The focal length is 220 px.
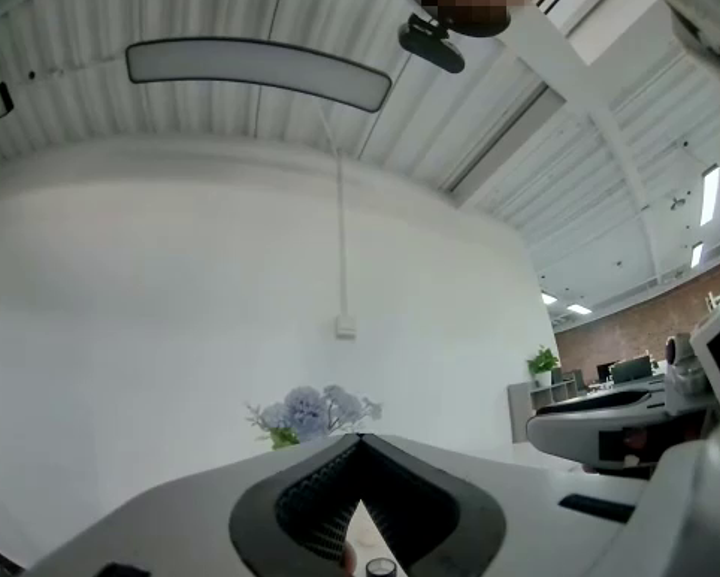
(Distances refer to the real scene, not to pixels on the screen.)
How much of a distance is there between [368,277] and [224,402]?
2.711ft

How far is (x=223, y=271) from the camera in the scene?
2.838 ft

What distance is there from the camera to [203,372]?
0.667 metres

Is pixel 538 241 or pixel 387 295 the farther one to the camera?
pixel 538 241

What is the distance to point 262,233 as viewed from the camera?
3.328ft

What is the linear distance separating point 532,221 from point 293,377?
2.810 metres

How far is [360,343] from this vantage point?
944 mm

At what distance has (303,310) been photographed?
3.019ft

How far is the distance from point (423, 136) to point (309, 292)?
4.469ft

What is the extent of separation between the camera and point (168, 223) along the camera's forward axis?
2.824ft

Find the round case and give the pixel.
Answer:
[378, 573]

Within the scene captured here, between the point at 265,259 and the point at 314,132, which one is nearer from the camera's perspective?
the point at 265,259

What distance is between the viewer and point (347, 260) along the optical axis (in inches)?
44.15

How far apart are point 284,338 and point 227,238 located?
53.2 cm

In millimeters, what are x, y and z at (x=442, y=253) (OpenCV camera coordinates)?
(544, -240, 1446)

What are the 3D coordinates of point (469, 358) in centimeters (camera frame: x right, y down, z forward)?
(61.4, 37.5, 113.8)

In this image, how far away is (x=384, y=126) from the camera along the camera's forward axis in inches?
54.35
